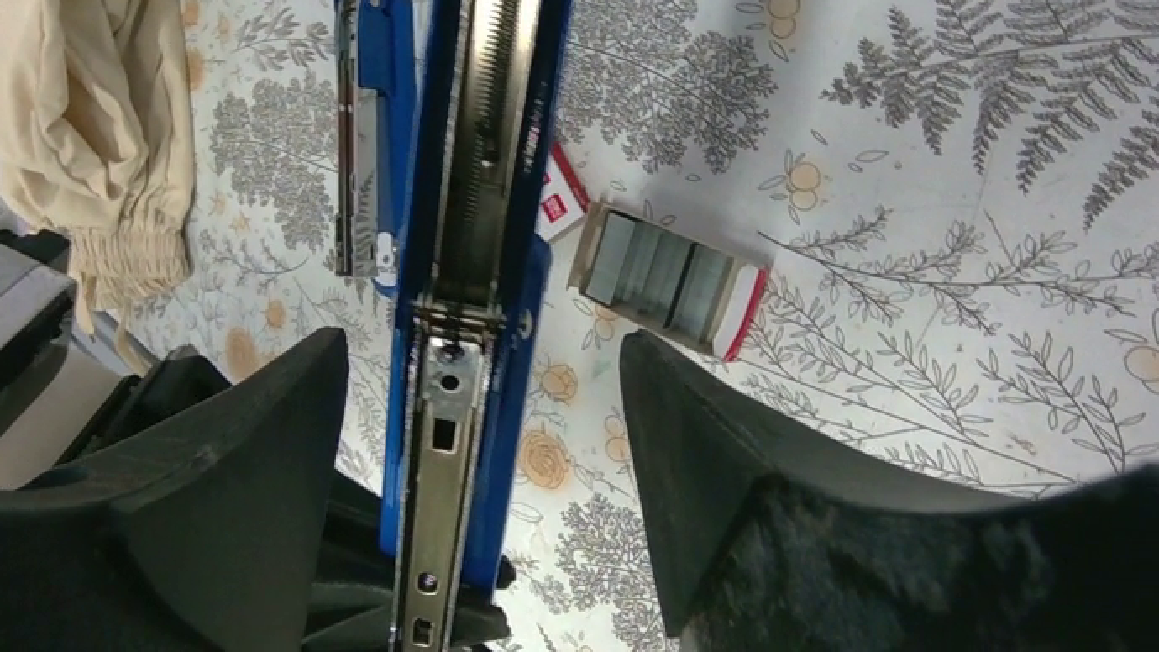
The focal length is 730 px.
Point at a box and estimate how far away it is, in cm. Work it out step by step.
Position in the image: (681, 286)
Edges: (578, 247), (753, 316)
Apparent size = √((753 − 578)² + (316 − 247)²) = 188 px
Physical size ≈ 7.5 cm
Depth = focal length × physical size ÷ apparent size = 730 × 7.5 ÷ 188 = 29.1 cm
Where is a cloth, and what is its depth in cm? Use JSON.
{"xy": [78, 39], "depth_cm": 46.0}
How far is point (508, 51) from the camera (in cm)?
11.4
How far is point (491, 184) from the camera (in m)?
0.123
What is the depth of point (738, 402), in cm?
10.1
